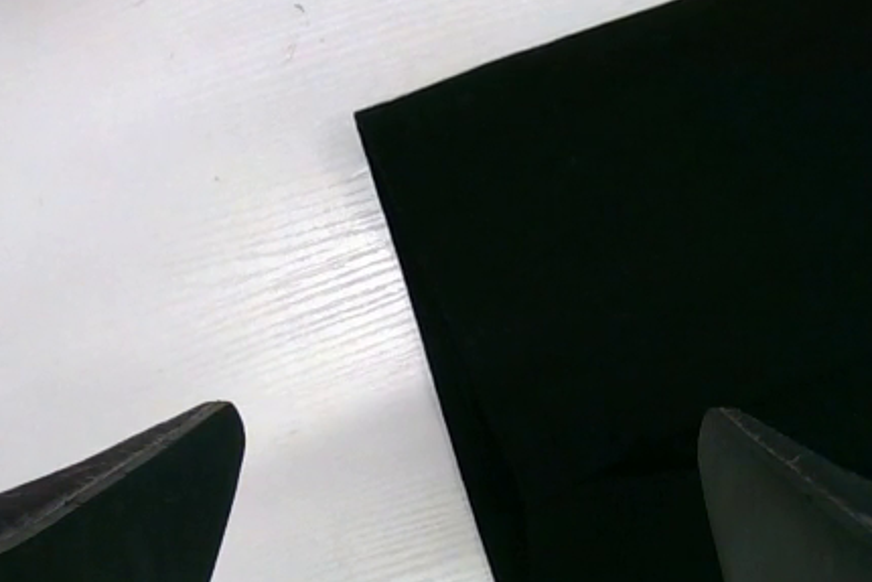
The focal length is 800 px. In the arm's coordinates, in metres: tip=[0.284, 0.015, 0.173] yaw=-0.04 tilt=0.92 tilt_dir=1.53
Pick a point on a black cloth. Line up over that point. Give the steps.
Black cloth: pixel (834, 195)
Going straight down, the gripper lands at: (482, 389)
Error right in the image ≈ 0.134 m
Error up in the image ≈ 0.075 m
Image right, in the arm's axes = (cos(yaw), sin(yaw)) = (cos(-0.04), sin(-0.04)) = (0.999, -0.040)
Image up, in the arm's axes = (-sin(yaw), cos(yaw)) = (0.040, 0.999)
Move = error right · image right + error up · image up = 0.134 · (0.999, -0.040) + 0.075 · (0.040, 0.999) = (0.137, 0.070) m
Target = tip + move = (0.284, 0.015) + (0.137, 0.070) = (0.421, 0.085) m
Length of the move = √(0.137² + 0.070²) = 0.154 m
Already lined up (within 0.02 m)? 0.154 ≥ 0.02, so no
